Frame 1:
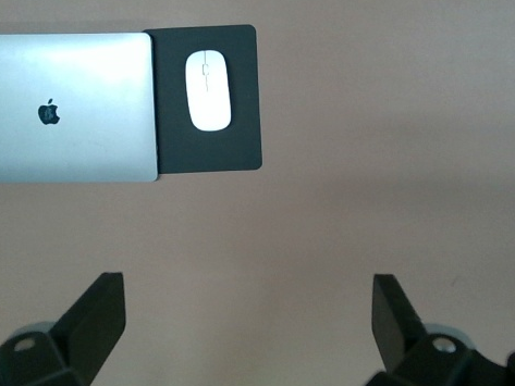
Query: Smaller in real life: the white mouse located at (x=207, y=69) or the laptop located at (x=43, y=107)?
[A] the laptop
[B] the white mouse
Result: B
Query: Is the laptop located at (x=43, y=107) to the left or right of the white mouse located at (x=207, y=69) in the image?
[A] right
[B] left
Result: B
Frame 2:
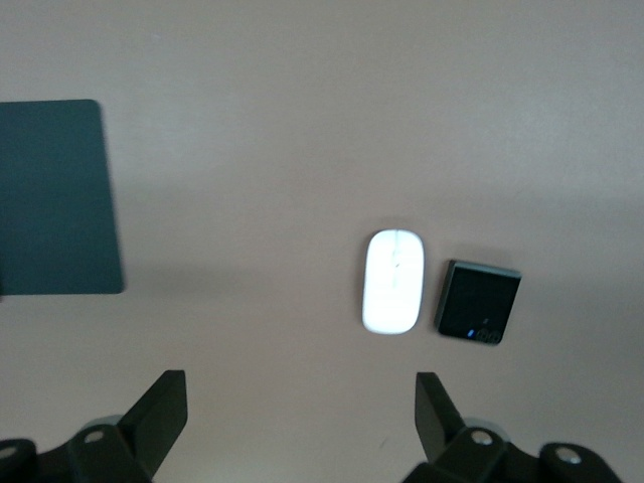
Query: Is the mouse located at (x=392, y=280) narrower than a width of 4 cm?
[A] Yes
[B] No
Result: B
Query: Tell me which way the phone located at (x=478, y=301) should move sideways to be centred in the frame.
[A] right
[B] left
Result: B
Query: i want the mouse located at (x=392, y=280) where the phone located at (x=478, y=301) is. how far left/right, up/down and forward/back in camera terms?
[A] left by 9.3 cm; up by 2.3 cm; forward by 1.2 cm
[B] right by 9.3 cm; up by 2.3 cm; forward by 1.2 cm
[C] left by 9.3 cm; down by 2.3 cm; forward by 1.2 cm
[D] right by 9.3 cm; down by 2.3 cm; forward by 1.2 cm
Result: D
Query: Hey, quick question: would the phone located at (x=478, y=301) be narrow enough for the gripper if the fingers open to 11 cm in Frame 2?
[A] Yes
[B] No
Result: A
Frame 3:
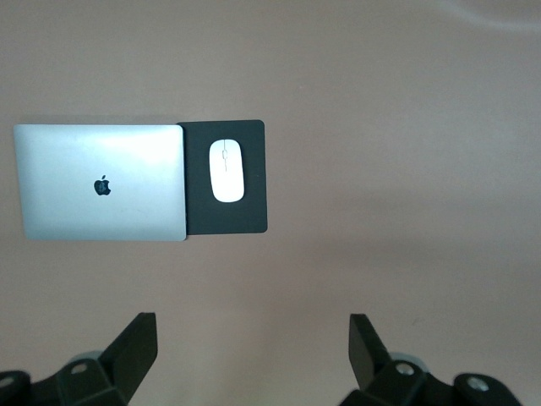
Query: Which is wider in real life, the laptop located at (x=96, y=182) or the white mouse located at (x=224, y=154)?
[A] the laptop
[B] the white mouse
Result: A
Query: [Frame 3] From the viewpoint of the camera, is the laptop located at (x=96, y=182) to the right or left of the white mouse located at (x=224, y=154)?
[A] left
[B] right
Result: A
